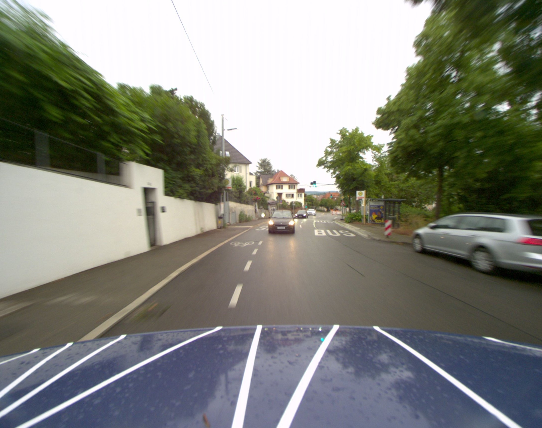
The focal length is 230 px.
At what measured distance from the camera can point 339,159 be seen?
26951mm

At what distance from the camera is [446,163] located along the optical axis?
11.4 m

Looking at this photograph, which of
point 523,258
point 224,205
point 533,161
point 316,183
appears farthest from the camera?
point 316,183

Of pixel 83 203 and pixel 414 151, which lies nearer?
pixel 83 203

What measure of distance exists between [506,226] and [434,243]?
6.92 ft

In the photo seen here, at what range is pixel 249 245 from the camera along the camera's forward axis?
10.3m

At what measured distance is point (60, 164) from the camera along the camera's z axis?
655cm

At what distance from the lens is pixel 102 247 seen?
571 centimetres

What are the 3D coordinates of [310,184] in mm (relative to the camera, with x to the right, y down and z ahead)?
(6414, -4938, 38535)

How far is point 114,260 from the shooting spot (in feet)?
20.0

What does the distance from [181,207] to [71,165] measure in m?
4.70

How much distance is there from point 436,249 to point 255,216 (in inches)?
945

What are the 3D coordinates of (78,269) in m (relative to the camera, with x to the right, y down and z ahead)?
(-4.40, 1.26, 4.94)

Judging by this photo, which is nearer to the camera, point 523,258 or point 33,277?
point 33,277

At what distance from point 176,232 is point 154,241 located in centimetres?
156

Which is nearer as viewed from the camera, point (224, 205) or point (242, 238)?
point (242, 238)

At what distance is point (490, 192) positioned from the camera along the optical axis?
13.7 metres

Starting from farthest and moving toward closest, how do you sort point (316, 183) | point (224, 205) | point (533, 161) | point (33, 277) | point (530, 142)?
point (316, 183)
point (224, 205)
point (533, 161)
point (530, 142)
point (33, 277)

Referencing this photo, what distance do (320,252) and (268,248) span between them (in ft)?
7.09

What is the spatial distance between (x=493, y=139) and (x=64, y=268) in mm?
13828

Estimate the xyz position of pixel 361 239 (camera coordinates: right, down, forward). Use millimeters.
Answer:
(4699, 1364, 12286)

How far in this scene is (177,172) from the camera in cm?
1126

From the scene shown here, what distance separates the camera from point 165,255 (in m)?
7.83
